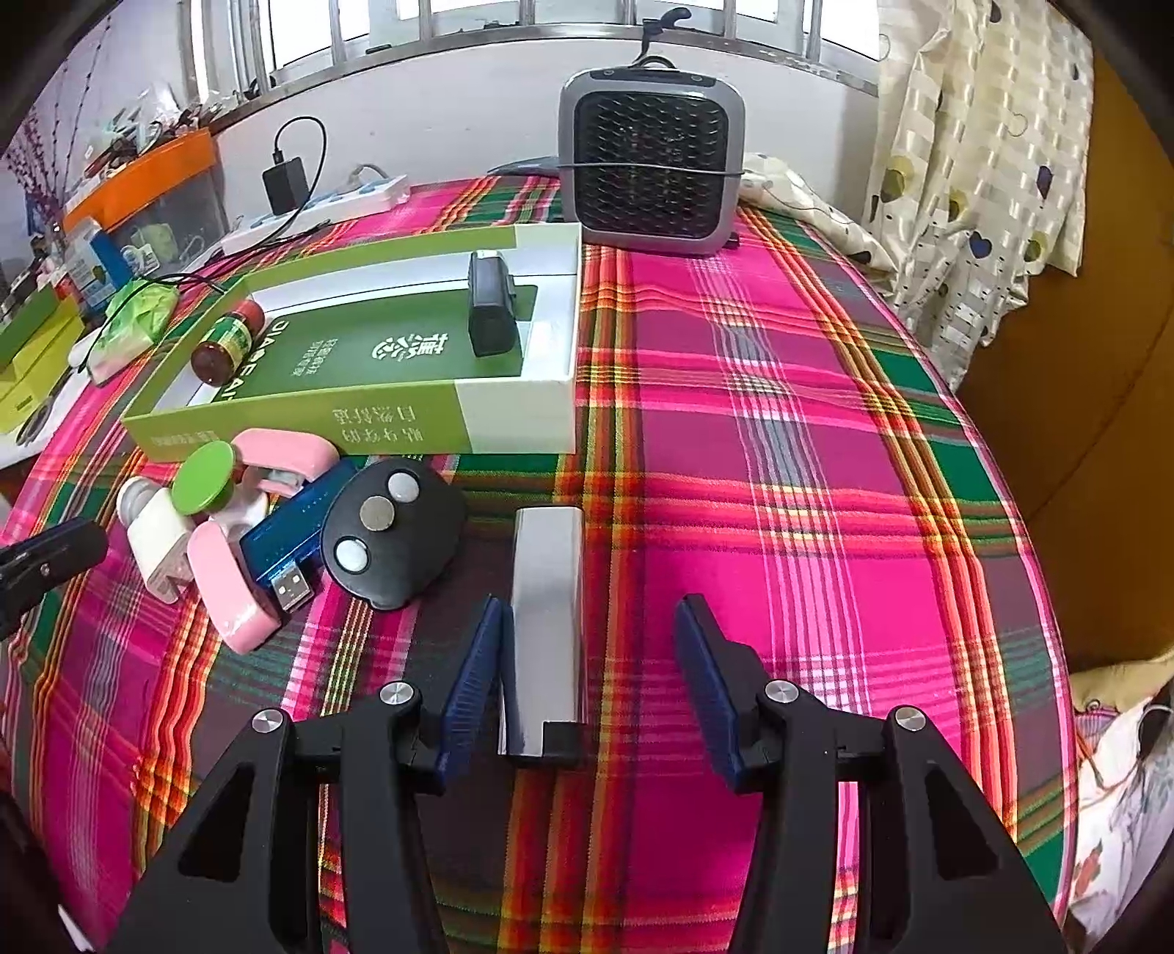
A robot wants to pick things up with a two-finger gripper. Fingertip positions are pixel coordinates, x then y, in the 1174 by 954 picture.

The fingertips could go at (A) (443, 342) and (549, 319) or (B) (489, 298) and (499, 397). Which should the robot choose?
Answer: A

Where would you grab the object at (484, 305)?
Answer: [[454, 318], [537, 308]]

